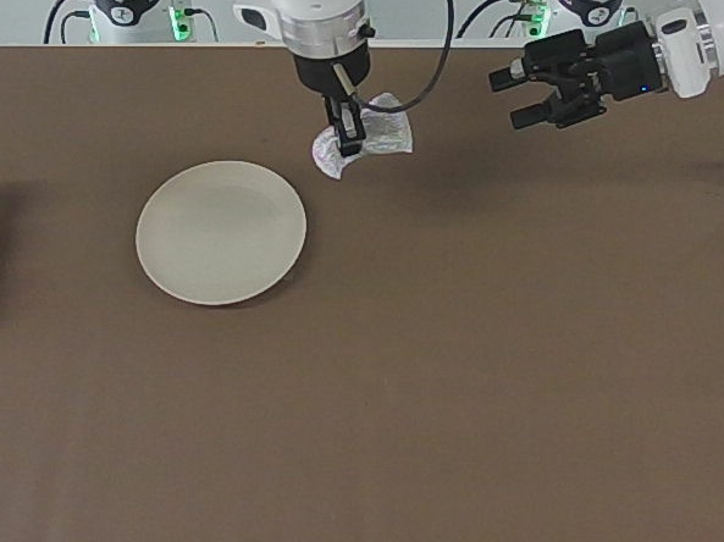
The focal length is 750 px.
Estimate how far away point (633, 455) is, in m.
0.866
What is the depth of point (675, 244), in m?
1.028
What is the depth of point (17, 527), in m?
0.810
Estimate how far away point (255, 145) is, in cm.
112.4
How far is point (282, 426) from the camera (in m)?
0.879
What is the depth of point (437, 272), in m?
1.003
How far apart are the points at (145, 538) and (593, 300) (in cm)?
61.0
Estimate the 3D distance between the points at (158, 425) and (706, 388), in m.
0.659
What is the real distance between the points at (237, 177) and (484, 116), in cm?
39.3
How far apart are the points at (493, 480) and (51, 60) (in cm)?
92.2
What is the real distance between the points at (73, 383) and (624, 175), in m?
0.800
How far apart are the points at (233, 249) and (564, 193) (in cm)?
47.7
